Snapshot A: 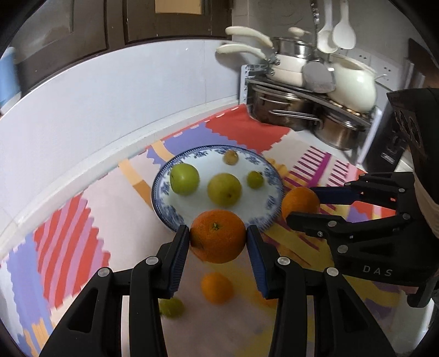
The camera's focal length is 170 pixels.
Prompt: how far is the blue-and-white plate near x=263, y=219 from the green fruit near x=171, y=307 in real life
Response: ~16.3 centimeters

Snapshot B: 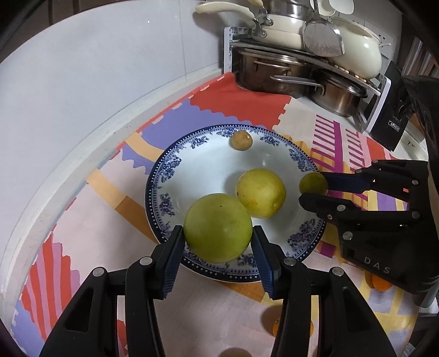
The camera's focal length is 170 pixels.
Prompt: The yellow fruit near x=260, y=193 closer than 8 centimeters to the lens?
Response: no

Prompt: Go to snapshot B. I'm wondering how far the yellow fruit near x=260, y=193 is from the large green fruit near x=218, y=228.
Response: ~7.0 centimeters

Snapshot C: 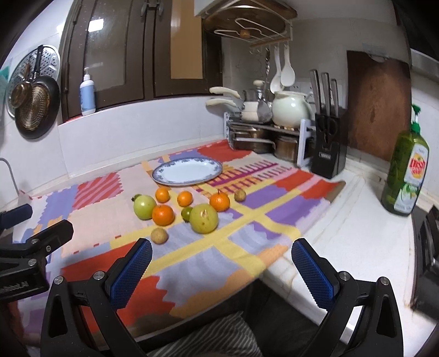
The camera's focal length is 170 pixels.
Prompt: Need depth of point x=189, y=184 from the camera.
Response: ~42.7 centimeters

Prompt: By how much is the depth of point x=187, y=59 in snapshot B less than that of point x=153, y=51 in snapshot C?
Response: 21.8 centimeters

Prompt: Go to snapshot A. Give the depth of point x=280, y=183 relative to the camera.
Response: ~27.4 centimeters

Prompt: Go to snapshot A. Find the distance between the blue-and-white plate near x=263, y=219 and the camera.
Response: ~22.6 centimeters

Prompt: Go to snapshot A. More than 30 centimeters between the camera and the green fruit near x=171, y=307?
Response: no

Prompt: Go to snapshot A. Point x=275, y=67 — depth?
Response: ~35.7 centimeters

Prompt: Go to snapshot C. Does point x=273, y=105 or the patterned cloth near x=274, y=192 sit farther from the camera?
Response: point x=273, y=105

